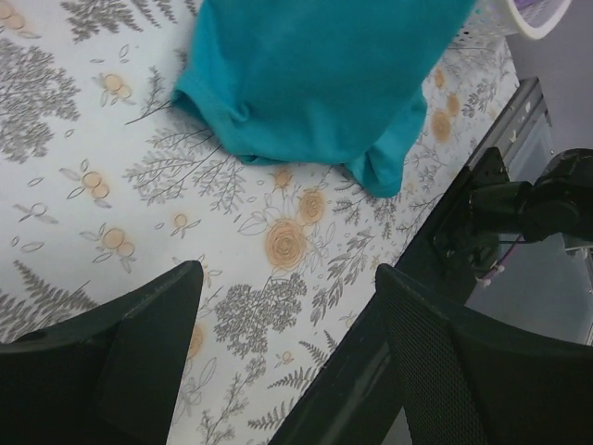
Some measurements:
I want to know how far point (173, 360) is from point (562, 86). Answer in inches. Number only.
27.6
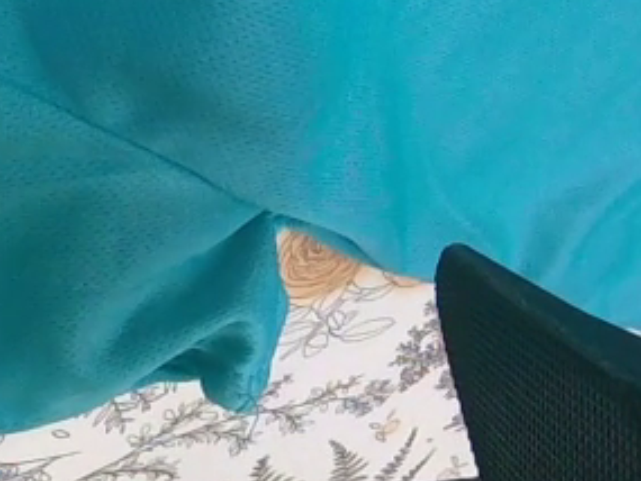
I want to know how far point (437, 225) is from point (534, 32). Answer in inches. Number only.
2.3
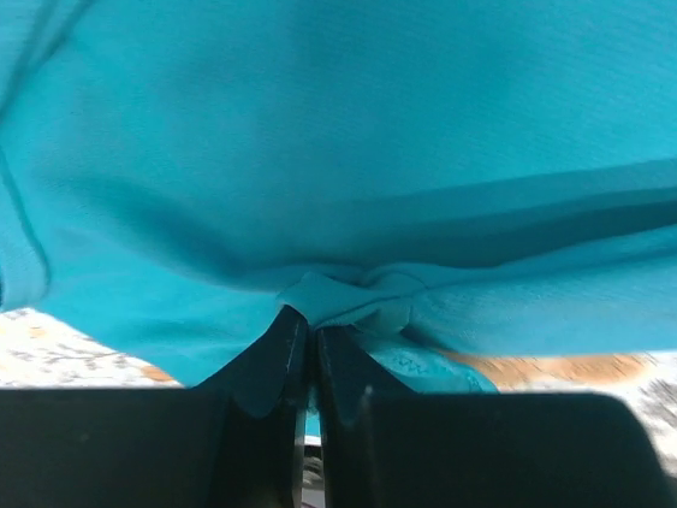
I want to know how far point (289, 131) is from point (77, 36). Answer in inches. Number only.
2.1
